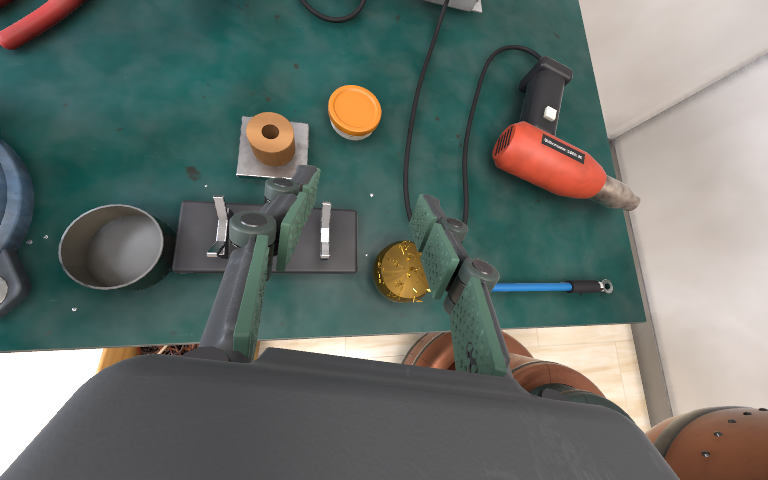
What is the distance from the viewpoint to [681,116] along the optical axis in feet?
3.87

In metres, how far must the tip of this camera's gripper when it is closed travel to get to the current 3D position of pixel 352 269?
0.14

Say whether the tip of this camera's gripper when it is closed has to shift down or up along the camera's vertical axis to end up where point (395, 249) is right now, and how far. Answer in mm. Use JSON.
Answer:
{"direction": "down", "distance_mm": 26}

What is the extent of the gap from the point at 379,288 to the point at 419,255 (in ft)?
0.17

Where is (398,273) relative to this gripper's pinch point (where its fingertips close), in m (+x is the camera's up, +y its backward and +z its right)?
(-0.049, -0.112, 0.024)

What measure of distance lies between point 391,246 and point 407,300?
0.184ft

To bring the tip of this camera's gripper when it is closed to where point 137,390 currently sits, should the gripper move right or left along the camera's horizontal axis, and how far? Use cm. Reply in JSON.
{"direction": "left", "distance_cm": 2.1}

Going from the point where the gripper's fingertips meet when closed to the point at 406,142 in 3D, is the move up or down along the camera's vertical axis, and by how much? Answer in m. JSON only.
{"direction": "up", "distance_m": 0.104}

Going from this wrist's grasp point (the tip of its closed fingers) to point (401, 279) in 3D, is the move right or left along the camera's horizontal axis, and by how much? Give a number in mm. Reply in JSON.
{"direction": "right", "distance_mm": 27}

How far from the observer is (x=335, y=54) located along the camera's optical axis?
36.5 cm

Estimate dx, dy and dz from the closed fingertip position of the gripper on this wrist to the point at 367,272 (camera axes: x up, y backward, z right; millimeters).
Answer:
(-52, -144, -8)

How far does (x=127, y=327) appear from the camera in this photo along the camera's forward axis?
0.25 metres

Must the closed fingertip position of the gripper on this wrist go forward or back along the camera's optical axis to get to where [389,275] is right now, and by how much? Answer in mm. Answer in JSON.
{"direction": "forward", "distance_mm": 112}

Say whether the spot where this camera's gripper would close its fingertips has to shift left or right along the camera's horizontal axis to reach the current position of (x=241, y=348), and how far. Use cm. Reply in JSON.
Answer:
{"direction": "left", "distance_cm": 2.4}

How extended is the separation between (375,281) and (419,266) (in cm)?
4.8

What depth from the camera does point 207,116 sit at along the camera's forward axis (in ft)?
1.01

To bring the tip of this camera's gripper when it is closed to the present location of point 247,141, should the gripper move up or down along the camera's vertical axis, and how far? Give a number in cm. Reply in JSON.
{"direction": "up", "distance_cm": 8.8}

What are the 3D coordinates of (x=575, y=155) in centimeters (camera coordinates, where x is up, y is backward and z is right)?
(10.0, -34.2, 22.7)

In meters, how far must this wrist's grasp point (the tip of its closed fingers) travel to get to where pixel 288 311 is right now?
0.17

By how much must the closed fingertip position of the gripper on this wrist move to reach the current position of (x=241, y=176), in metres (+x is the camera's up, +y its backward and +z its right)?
(0.049, -0.129, -0.138)
